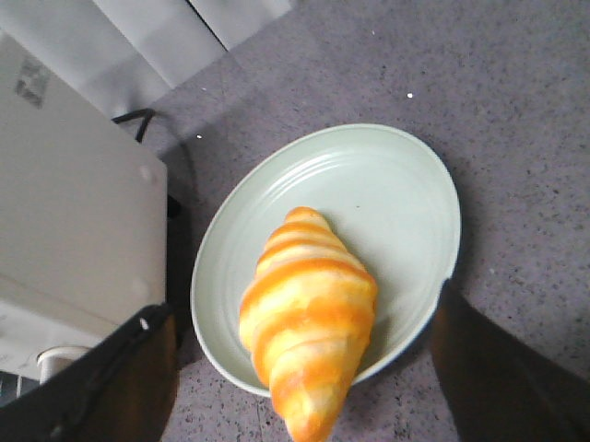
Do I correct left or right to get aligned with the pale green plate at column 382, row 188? right
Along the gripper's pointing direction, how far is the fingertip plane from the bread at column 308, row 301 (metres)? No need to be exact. 0.10m
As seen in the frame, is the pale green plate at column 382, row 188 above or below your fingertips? above
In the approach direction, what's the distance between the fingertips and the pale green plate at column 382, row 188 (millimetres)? 205mm
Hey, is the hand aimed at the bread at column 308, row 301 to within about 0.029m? no
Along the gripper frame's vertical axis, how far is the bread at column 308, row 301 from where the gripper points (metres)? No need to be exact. down by 0.05m
